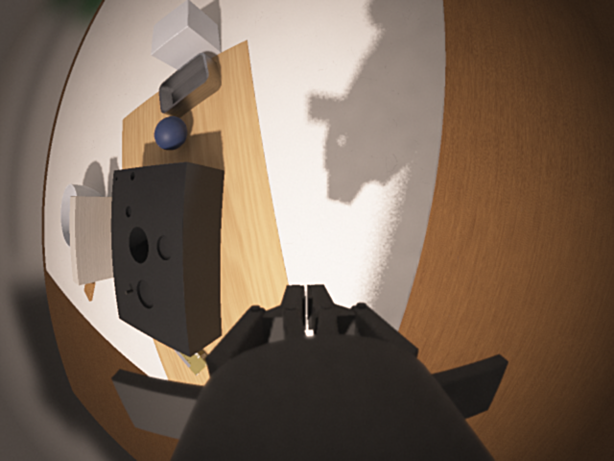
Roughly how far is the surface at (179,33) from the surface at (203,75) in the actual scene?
About 7.1 centimetres
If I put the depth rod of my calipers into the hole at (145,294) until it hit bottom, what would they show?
About 0.4 centimetres
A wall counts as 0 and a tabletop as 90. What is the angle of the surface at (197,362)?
About 89 degrees
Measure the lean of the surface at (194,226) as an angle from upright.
About 0 degrees
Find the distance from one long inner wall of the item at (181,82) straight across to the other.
About 4.8 centimetres
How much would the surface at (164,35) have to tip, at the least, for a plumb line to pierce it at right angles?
About 0 degrees
